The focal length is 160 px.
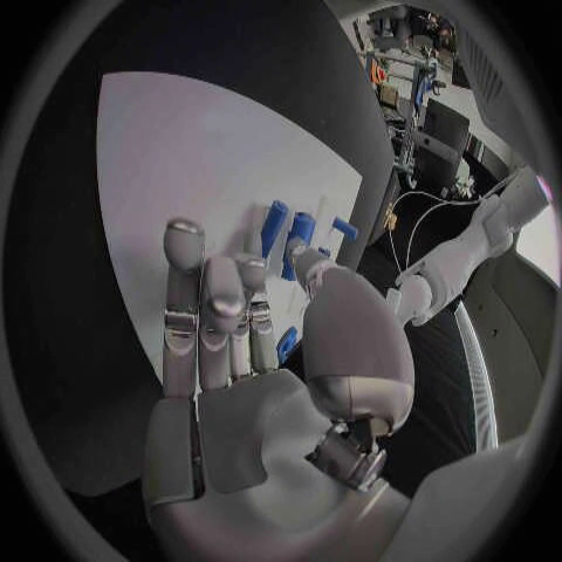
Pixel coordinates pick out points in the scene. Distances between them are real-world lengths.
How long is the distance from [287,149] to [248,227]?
0.235 feet

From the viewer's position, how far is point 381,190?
0.473m

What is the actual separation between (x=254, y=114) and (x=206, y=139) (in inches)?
1.64

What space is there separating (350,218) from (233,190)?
0.311m

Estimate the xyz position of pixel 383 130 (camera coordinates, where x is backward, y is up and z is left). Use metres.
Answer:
(-0.276, 0.308, -0.273)

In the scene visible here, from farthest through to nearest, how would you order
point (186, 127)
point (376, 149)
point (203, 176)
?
point (376, 149)
point (203, 176)
point (186, 127)

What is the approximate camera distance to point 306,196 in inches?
7.05

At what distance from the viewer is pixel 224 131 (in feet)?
0.283

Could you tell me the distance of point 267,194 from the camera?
13.9 cm

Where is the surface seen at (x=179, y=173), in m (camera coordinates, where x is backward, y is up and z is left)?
(-0.080, 0.054, 0.062)

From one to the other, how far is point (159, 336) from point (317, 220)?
224 mm

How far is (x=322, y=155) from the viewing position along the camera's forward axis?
16.7 cm

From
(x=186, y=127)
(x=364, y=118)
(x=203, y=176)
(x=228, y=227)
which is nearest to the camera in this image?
(x=186, y=127)

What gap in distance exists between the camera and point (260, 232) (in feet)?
0.505

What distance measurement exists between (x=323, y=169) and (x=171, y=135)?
6.93 inches

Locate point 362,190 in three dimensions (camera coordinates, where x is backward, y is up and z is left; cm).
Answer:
(-32.1, 17.3, -20.5)

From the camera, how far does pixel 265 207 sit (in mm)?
145

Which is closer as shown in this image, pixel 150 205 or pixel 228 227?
pixel 150 205

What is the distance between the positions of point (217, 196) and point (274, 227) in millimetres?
53

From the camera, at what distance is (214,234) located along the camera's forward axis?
0.393ft

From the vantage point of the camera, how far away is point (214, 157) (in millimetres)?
91

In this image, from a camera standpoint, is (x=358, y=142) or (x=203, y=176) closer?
(x=203, y=176)

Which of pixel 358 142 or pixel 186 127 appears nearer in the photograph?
pixel 186 127
